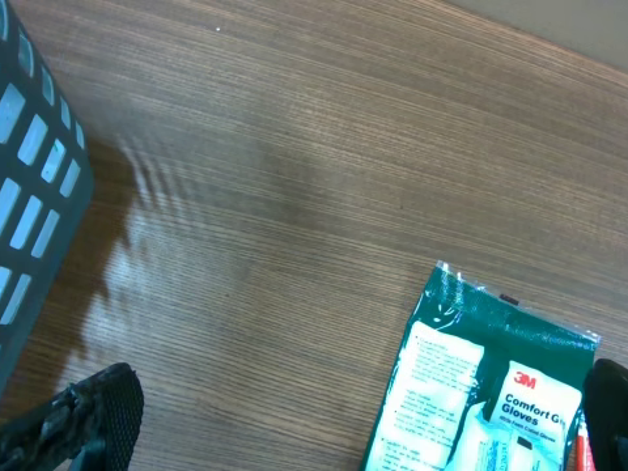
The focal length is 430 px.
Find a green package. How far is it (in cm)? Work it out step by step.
Location: (480, 410)
Edges: (395, 363), (577, 422)
Apparent size = √((577 - 395)² + (422 - 363)²) = 191 px
Real size ≈ 13.4 cm
Depth = focal length × real size / apparent size = 430 × 13.4 / 191 = 30.2 cm
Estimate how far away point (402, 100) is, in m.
0.36
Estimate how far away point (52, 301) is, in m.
0.27
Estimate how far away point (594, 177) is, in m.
0.37
